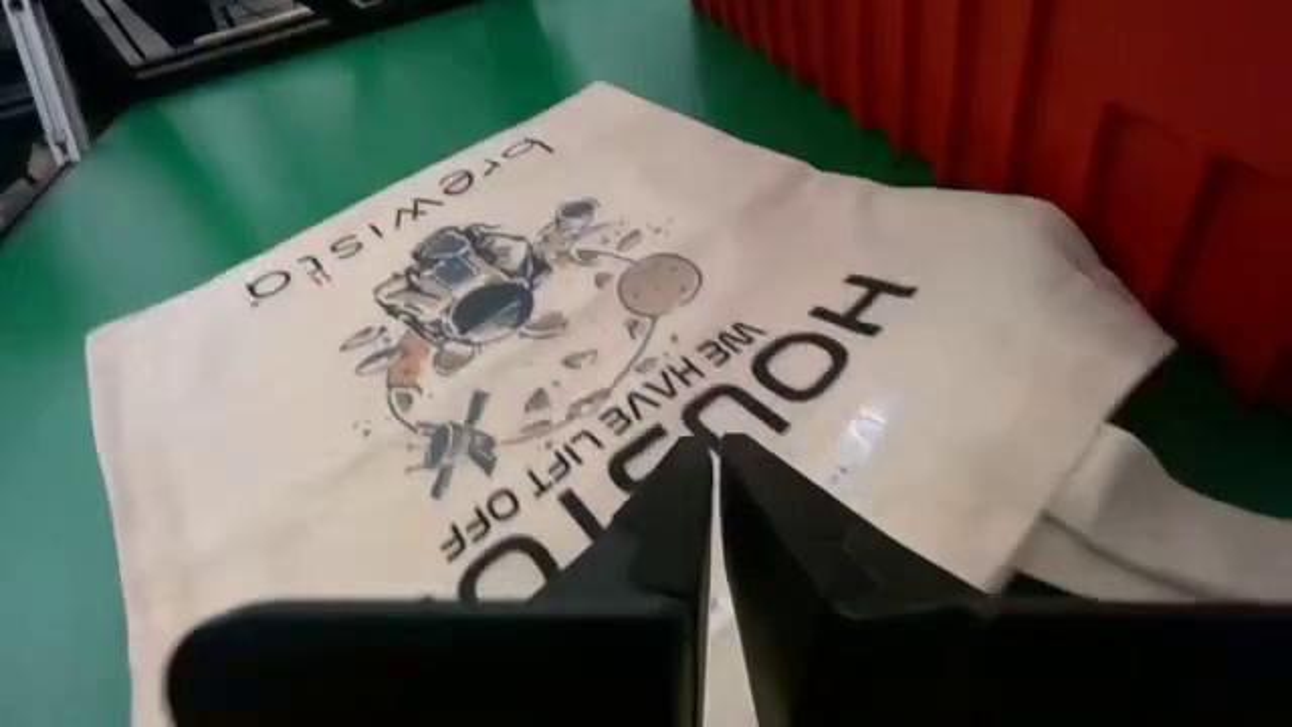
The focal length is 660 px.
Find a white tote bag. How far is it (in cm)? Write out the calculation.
Pixel: (392, 410)
Edges: (98, 448), (1121, 286)
Size in pixels = sqrt((1121 - 98)**2 + (448 - 286)**2) = 1036 px
Actual size ~ 37.0 cm
Depth = focal length * actual size / size in pixels = 660 * 37.0 / 1036 = 23.6 cm
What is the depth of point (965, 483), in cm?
17.7
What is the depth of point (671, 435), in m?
0.211
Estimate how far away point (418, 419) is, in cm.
23.8
